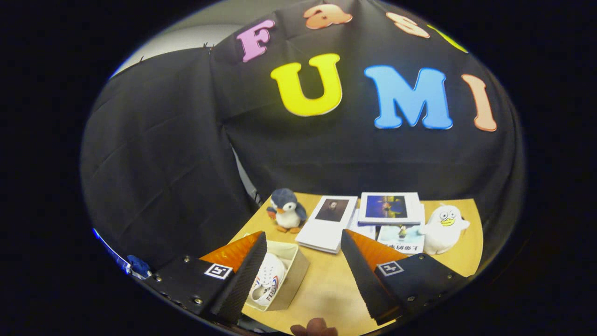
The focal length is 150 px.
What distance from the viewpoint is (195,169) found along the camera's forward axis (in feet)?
2.647

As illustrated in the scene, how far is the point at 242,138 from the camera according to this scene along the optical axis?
94.3 cm

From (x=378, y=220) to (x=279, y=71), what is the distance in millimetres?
851

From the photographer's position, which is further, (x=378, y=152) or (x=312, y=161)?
(x=312, y=161)

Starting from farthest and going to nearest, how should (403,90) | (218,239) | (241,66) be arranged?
(218,239) > (241,66) > (403,90)

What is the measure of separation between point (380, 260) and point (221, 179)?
112.7cm

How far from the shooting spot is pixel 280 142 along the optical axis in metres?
0.841

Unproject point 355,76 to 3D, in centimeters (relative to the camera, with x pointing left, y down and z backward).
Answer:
(-21.2, -45.4, -47.9)

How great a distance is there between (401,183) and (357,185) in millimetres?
239

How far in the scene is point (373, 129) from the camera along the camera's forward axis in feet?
1.913

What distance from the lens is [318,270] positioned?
1.416 ft

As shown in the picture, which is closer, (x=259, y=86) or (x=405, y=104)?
(x=405, y=104)

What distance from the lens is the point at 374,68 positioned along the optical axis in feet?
1.367

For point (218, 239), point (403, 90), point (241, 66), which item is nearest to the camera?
point (403, 90)

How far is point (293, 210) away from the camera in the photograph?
1.913ft

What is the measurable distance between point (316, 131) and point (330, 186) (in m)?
0.358

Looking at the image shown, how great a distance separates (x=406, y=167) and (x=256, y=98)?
2.887 feet

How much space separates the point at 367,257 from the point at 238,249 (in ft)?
0.327

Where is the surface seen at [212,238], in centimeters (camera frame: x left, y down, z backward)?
(67.3, 55.1, -90.0)

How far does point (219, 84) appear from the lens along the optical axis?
2.452 feet

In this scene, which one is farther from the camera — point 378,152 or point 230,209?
point 230,209

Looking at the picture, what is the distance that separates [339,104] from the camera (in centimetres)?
58.3

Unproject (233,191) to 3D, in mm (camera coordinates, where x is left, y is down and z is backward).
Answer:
(541, 157, -1112)
